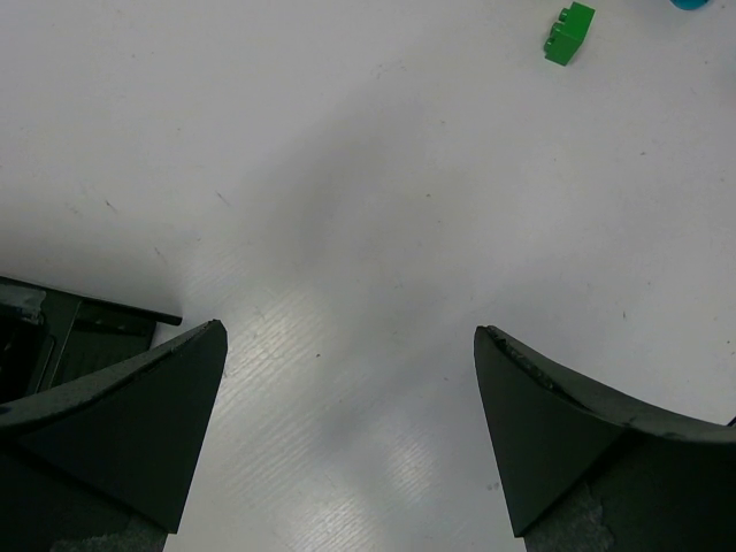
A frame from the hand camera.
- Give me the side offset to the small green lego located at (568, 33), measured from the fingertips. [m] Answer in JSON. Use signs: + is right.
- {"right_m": 0.161}
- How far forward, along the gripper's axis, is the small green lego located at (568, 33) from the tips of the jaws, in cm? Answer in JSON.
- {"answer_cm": 29.2}
